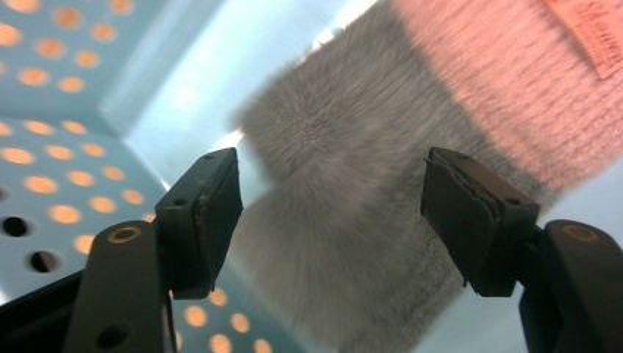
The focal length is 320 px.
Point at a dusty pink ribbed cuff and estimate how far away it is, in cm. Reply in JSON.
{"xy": [512, 63], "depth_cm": 12.3}
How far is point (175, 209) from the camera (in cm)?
7.0
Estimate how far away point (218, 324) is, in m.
0.13
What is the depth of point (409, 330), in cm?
14.3
